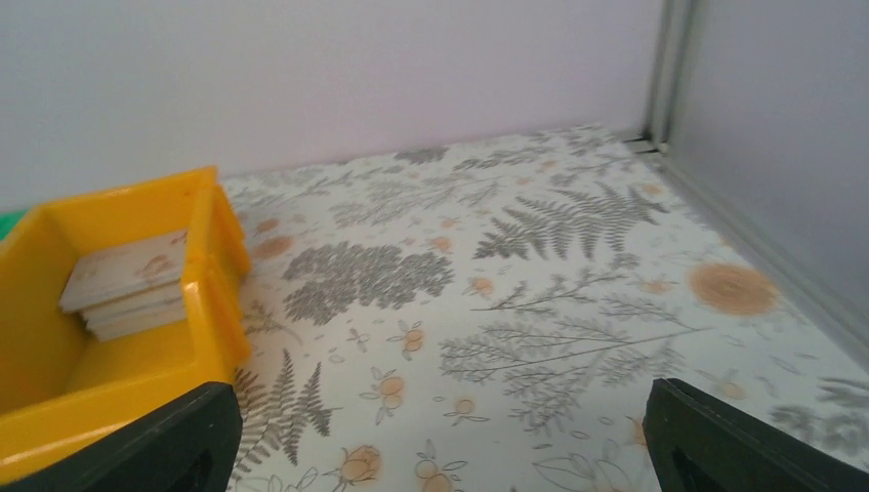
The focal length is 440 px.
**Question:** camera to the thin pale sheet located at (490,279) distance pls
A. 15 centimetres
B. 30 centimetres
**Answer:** B

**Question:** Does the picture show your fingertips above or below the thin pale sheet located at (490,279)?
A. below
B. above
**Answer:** A

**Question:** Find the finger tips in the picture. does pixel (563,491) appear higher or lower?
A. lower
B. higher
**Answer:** A

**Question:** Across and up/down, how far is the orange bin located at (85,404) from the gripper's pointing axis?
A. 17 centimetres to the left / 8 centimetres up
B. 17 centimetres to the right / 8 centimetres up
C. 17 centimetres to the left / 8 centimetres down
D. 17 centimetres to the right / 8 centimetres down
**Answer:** C

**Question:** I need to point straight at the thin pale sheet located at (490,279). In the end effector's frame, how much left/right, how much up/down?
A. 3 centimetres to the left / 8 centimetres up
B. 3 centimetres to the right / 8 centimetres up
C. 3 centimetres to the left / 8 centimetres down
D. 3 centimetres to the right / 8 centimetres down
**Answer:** D

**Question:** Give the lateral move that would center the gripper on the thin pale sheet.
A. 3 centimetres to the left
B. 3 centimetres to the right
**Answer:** B

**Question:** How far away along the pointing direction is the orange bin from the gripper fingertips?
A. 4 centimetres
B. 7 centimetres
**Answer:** B

